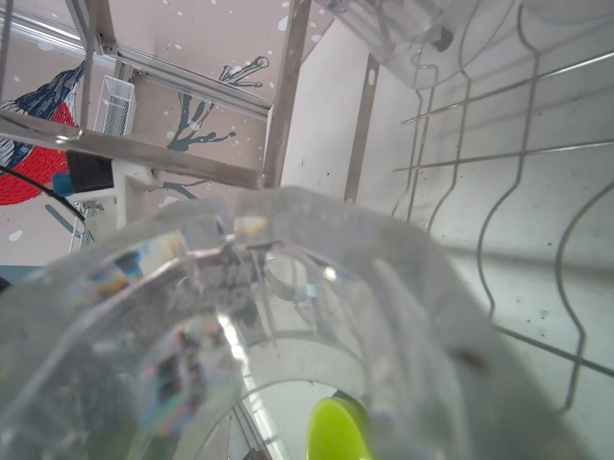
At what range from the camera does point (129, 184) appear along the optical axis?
0.161m

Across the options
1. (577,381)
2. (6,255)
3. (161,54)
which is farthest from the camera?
(161,54)

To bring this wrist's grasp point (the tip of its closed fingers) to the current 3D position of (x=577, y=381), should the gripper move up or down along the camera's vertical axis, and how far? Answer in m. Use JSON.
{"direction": "down", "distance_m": 0.027}

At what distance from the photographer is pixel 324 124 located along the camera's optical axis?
42.8cm

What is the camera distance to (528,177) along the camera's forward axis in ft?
0.578

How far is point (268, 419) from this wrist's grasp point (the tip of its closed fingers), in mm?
468

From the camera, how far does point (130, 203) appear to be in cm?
16.3

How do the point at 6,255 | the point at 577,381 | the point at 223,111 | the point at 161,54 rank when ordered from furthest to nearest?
the point at 223,111
the point at 161,54
the point at 6,255
the point at 577,381

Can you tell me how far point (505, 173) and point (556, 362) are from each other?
113 mm

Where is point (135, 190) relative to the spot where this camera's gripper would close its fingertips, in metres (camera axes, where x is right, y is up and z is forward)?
(-0.110, 0.074, 0.073)

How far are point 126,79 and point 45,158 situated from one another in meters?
0.238

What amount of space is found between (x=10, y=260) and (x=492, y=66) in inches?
32.03

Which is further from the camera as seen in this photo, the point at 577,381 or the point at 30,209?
the point at 30,209

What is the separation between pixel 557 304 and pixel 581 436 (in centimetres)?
6.3

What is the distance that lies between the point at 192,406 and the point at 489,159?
242 mm

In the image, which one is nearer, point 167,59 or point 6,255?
point 6,255

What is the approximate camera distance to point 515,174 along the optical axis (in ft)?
0.598

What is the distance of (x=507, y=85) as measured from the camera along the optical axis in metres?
0.193

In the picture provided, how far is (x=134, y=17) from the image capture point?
1.659 feet

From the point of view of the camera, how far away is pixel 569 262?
6.15 inches

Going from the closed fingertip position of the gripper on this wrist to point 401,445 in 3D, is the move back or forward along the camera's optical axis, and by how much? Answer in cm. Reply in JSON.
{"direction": "back", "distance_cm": 3.3}

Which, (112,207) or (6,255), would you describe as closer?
(112,207)

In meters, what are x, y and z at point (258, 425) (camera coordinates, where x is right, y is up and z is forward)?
(-0.095, -0.356, 0.503)

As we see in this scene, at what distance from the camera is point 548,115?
171 mm

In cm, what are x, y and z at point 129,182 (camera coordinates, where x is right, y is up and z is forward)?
(-11.5, 2.9, 16.1)

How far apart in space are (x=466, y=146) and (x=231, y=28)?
20.98 inches

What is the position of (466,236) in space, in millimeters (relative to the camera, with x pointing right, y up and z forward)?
(122, -5, 207)
